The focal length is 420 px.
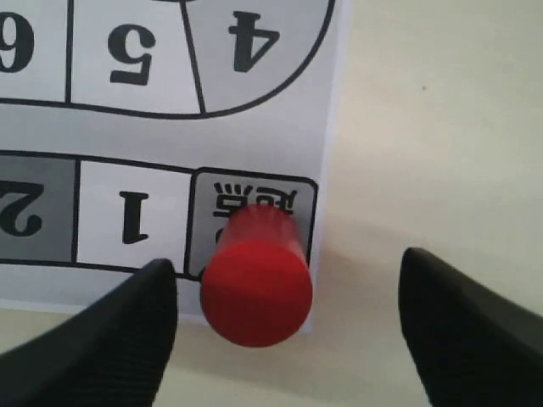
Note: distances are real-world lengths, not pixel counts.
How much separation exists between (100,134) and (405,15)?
5.14 inches

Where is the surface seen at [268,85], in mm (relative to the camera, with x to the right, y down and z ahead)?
(-1, -41, 169)

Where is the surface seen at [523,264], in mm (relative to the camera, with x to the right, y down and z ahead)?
(108, 33, 180)

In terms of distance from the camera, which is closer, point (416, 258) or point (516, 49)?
point (416, 258)

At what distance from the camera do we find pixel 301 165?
0.568 ft

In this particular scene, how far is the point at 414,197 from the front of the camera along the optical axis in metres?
0.176

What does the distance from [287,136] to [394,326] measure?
0.095 m

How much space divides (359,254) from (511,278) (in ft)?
0.216

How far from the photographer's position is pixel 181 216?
0.577 feet

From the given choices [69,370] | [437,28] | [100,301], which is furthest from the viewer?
[437,28]

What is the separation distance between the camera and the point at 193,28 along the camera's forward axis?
0.543 ft

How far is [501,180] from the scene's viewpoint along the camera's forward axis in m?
0.175

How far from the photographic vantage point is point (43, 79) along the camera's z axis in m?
0.168

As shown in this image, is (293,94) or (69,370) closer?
(69,370)

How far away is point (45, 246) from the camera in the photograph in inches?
6.97

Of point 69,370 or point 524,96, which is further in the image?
point 524,96

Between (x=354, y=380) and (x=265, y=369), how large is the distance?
40mm

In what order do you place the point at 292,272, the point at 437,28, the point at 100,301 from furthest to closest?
the point at 437,28, the point at 292,272, the point at 100,301

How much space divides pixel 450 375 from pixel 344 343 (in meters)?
0.098

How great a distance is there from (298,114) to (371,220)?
5.4cm

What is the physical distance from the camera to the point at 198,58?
0.167 meters

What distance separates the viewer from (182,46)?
16.7 cm

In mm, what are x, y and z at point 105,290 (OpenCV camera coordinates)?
(-71, 44, 180)
